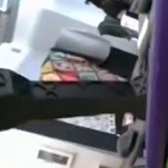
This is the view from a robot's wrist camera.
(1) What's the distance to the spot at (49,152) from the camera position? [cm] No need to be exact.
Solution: 546 centimetres
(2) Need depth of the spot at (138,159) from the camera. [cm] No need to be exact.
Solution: 91 centimetres
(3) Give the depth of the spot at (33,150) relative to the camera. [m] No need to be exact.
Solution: 5.45 metres
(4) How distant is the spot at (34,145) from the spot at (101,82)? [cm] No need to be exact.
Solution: 504 centimetres
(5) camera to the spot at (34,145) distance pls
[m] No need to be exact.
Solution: 5.46 metres
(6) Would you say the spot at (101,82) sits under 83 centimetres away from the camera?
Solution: Yep
